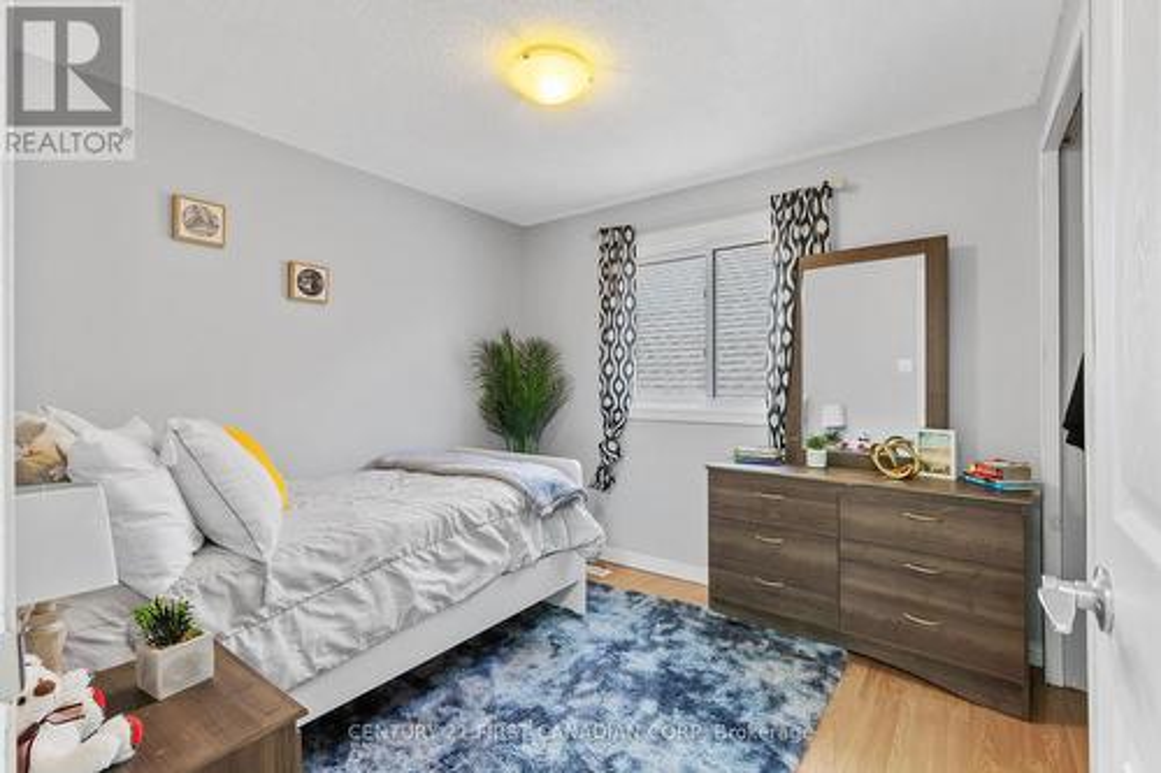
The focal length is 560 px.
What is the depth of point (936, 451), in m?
2.45
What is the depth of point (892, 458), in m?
2.55
